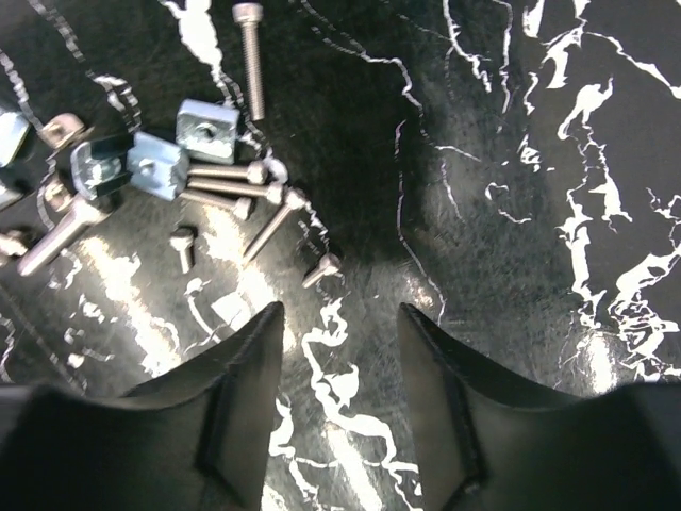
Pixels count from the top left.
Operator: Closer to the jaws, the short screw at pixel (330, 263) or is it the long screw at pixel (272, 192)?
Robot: Looks like the short screw.
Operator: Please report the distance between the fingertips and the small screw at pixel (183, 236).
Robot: Something like 0.068m.
